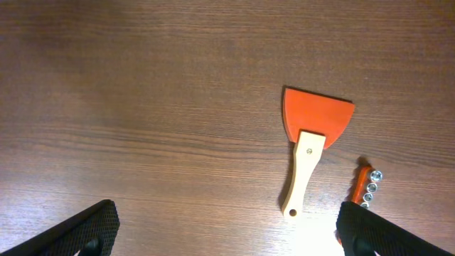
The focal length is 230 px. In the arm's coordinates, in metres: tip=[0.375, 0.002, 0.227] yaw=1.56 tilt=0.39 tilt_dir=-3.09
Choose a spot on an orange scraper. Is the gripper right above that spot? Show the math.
Orange scraper: pixel (316, 114)
Going straight down, the gripper lands at: (230, 144)
Error right in the image ≈ 0.119 m
Error up in the image ≈ 0.044 m
Image right, in the arm's axes = (cos(yaw), sin(yaw)) = (cos(1.56), sin(1.56)) = (0.011, 1.000)
Image up, in the arm's axes = (-sin(yaw), cos(yaw)) = (-1.000, 0.011)
Move = error right * image right + error up * image up = 0.119 * (0.011, 1.000) + 0.044 * (-1.000, 0.011) = (-0.043, 0.119) m
Goal = tip + move = (0.375, 0.002) + (-0.043, 0.119) = (0.332, 0.121) m
Length of the move = sqrt((-0.043)^2 + 0.119^2) = 0.127 m
Lined up (within 0.02 m)? 0.127 >= 0.02, so no
